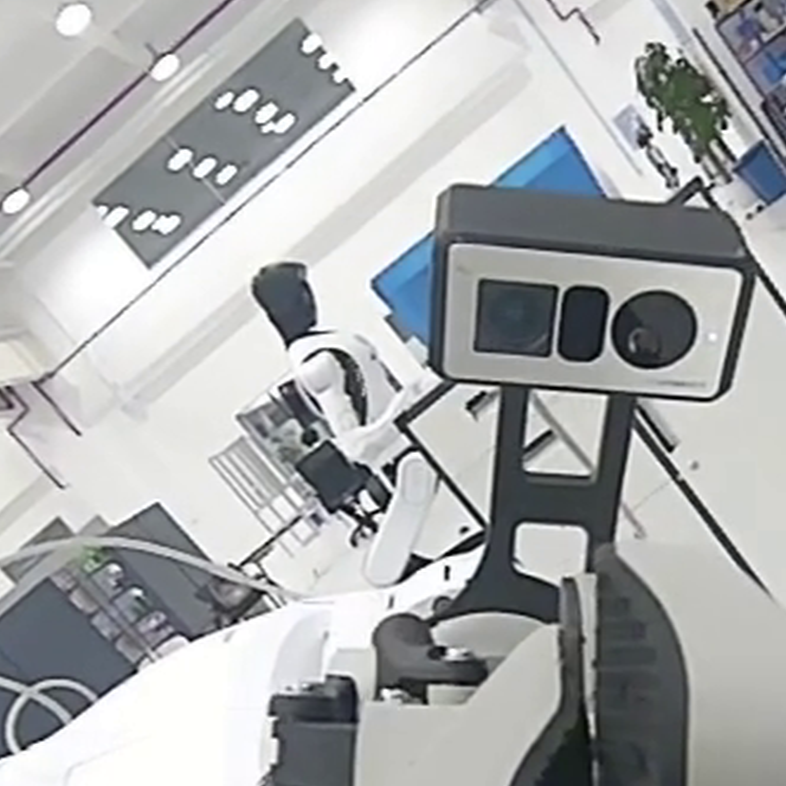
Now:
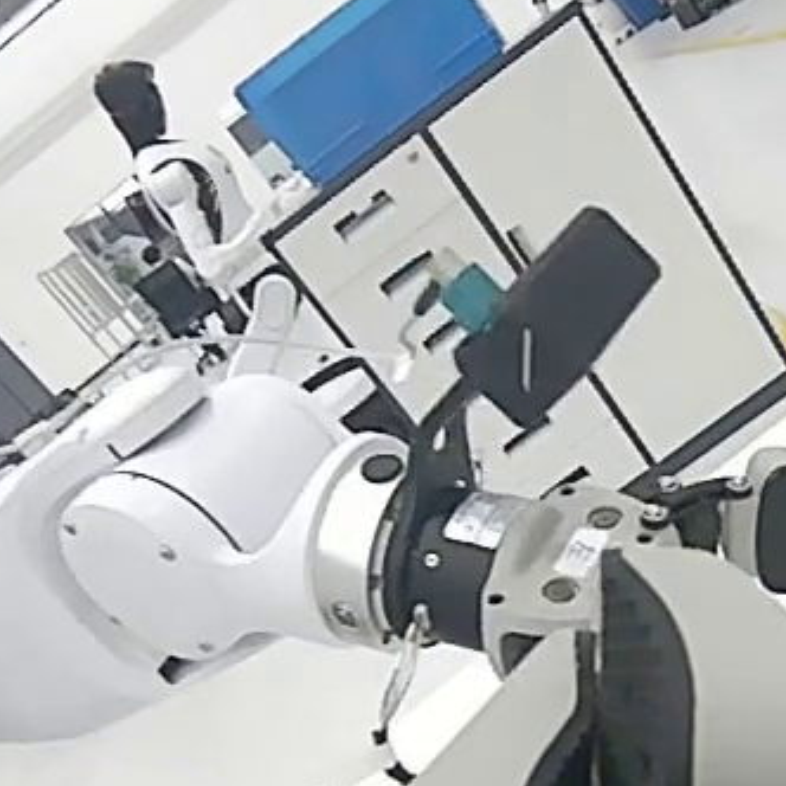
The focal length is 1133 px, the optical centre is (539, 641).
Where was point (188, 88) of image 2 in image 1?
[340, 286]
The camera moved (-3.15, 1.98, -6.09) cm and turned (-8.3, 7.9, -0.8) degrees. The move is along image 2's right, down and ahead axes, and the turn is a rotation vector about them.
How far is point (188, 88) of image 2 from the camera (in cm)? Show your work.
Same point in image 1: (340, 286)
Lens distortion: too large to triangulate
Depth ≈ 624.8 cm
